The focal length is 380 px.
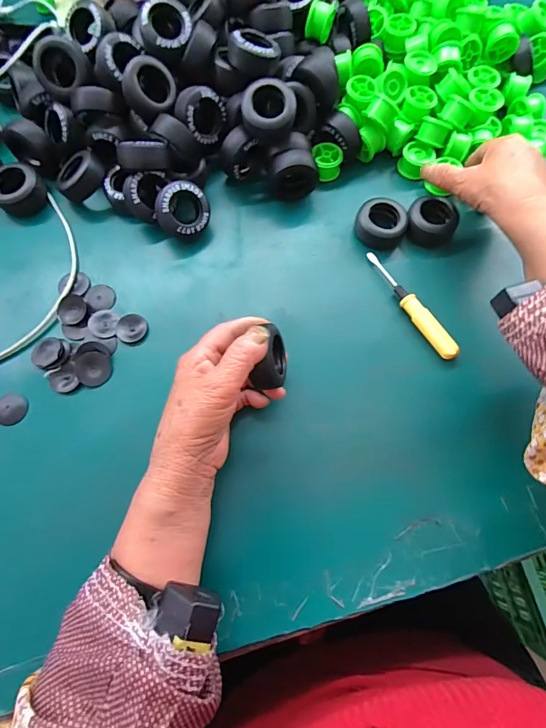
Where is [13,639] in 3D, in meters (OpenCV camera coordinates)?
(-0.193, 0.204, 0.280)

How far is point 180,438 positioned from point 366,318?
210mm

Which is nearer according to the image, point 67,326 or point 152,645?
point 152,645

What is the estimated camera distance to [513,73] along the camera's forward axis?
0.428 meters

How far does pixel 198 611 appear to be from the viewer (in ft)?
0.647

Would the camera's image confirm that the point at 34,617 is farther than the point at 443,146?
No

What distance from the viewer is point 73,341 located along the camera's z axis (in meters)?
0.334

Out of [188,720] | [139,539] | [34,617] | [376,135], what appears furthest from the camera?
[376,135]

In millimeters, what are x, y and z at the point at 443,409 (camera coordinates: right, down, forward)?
(150, 41, 333)

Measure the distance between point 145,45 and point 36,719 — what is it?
0.514m

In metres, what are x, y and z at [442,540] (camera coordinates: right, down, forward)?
(0.131, 0.137, 0.293)

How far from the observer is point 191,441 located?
0.786 feet

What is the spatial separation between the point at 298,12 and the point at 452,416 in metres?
0.447

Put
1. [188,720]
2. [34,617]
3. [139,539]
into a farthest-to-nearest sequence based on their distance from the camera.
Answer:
[34,617] → [139,539] → [188,720]

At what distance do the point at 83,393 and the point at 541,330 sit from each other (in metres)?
0.347

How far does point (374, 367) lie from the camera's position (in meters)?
0.353

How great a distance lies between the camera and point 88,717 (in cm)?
19.0

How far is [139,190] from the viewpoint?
14.08 inches

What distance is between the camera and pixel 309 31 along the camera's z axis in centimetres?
40.1

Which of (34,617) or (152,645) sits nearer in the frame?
(152,645)

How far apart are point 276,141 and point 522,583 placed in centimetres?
67.2

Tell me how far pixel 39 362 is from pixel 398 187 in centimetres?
39.1

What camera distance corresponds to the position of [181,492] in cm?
23.9
